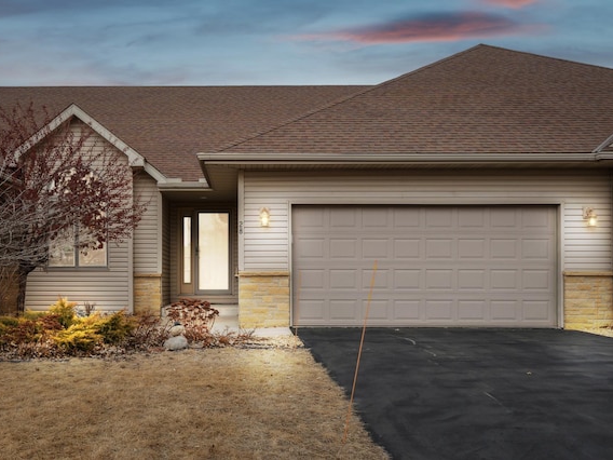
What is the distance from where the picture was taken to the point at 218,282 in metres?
14.8

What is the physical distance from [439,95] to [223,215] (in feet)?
21.4

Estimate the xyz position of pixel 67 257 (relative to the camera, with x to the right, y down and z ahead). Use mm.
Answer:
(-5530, 636, 12410)

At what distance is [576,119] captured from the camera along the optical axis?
1149cm

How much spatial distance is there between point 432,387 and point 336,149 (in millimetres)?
5348

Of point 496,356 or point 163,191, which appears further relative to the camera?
point 163,191

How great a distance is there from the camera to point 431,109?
464 inches

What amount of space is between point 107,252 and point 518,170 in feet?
29.7

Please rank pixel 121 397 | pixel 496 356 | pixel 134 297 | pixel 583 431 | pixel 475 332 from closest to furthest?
1. pixel 583 431
2. pixel 121 397
3. pixel 496 356
4. pixel 475 332
5. pixel 134 297

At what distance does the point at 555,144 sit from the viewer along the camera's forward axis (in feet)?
34.3

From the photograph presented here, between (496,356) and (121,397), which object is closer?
(121,397)

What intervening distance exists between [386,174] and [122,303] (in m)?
6.63

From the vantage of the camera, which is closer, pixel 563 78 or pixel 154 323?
pixel 154 323

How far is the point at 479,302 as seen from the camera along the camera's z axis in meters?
10.7

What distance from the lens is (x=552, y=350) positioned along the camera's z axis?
8256 millimetres

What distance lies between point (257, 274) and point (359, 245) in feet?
6.83

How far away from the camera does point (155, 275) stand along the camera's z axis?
1255cm

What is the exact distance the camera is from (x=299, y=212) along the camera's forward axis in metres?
10.6

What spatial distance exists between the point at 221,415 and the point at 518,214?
792cm

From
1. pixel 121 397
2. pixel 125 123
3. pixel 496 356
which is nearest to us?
pixel 121 397

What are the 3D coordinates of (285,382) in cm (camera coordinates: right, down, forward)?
(-24, 174, 615)

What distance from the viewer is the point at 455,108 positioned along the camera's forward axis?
466 inches

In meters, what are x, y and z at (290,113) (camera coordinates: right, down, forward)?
(-0.48, -3.56, 16.59)
